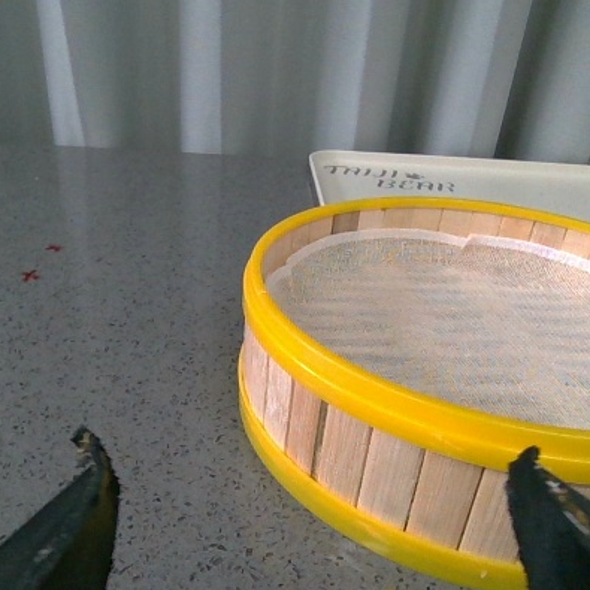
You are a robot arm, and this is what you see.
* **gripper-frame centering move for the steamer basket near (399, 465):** right 0.038 m / down 0.058 m
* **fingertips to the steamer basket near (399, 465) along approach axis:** 0.072 m
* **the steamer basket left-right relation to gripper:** right
